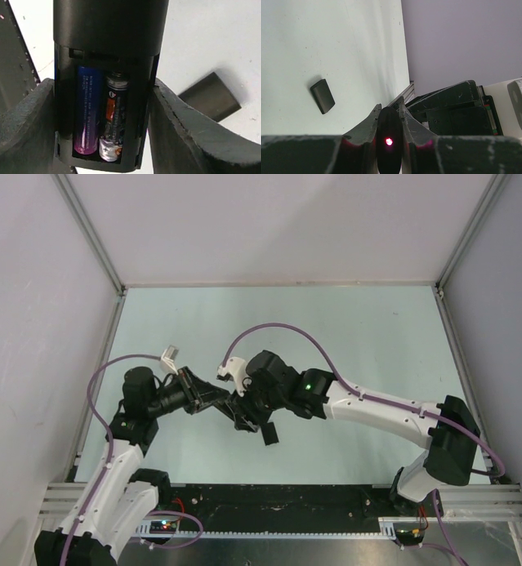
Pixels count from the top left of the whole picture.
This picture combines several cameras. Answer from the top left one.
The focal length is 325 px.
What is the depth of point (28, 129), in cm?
8.6
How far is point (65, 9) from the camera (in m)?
0.111
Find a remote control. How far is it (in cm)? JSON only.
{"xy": [110, 7], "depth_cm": 10.7}
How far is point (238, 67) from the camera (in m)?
0.286
